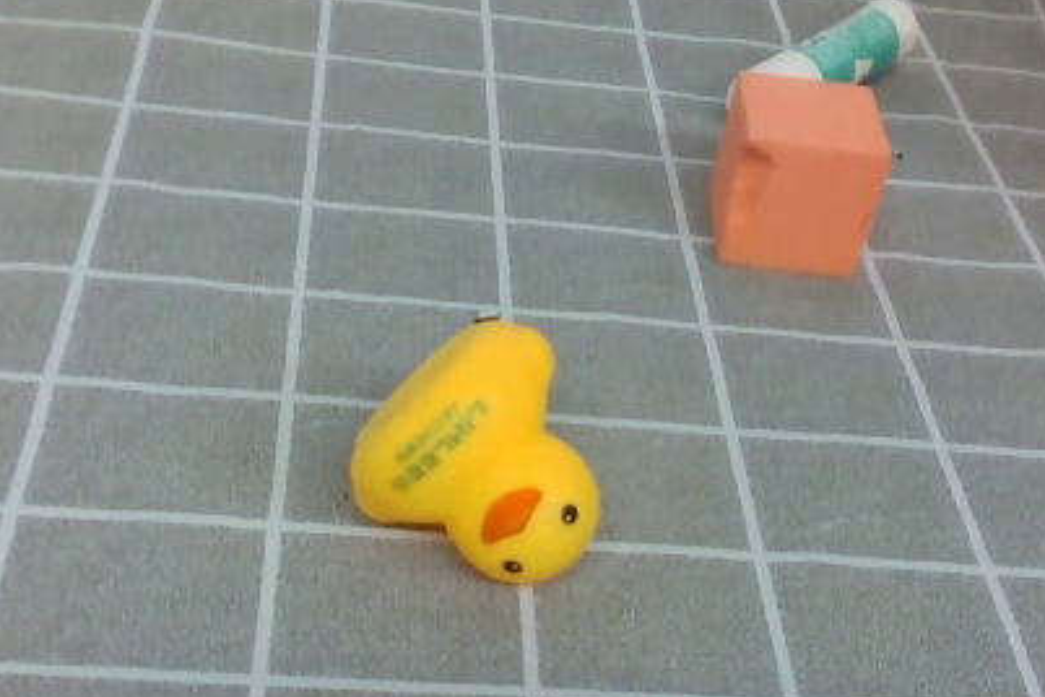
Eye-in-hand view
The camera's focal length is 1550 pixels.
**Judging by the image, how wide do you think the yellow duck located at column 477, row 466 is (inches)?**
1.8 inches.

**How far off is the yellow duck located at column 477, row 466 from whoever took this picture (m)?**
0.296 metres.

